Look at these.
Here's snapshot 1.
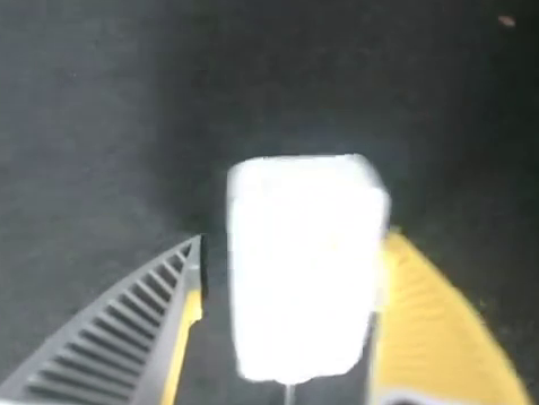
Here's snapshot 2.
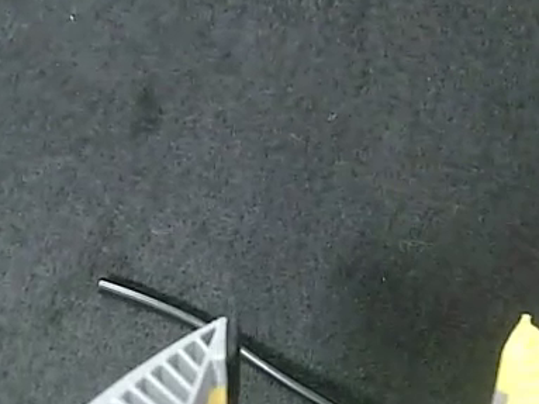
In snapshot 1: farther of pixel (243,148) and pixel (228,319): pixel (228,319)
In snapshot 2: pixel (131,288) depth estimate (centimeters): 17.9
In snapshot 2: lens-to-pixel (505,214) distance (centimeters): 17.8
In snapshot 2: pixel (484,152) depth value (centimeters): 17.9
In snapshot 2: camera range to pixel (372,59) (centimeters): 18.0
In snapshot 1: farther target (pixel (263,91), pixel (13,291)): pixel (13,291)
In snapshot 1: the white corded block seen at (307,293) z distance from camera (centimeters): 11.6
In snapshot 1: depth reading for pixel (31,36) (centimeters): 9.7
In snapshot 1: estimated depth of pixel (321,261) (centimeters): 11.3
